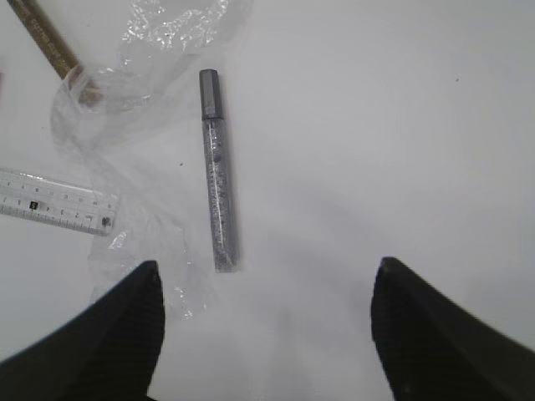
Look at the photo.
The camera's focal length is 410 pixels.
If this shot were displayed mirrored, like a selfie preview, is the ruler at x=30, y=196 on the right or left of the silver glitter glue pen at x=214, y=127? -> Right.
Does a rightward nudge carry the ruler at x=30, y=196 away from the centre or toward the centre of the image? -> Toward the centre.
